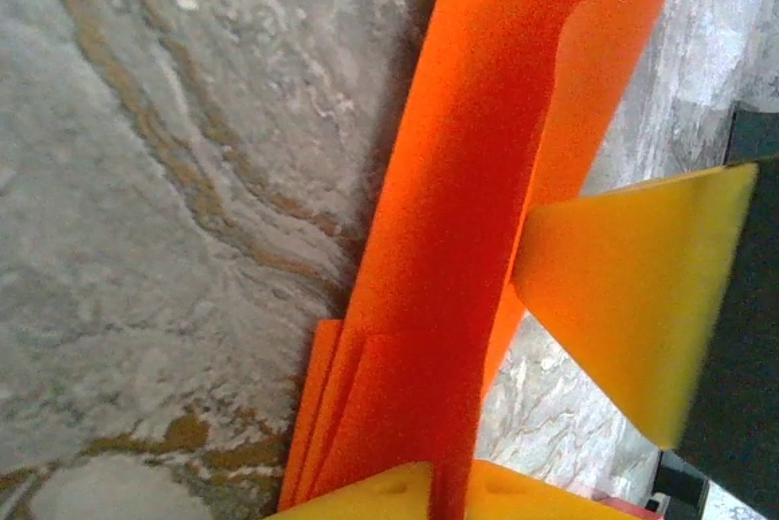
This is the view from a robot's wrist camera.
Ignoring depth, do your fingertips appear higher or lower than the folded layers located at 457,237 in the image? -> lower
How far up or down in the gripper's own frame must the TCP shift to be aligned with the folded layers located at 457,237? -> up by 4.3 centimeters
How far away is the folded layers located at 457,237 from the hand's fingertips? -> approximately 4.5 centimeters
